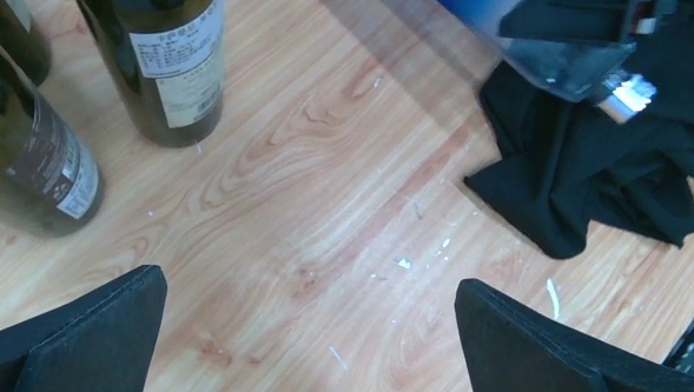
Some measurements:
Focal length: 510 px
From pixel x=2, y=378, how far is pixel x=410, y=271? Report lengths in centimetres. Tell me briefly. Estimated: 37.2 centimeters.
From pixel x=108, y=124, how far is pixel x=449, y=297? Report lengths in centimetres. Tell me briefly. Estimated: 31.1 centimeters.
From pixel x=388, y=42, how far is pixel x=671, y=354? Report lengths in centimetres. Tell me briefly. Estimated: 37.6 centimeters.
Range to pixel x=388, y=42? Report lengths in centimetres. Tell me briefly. 46.8 centimeters or so.
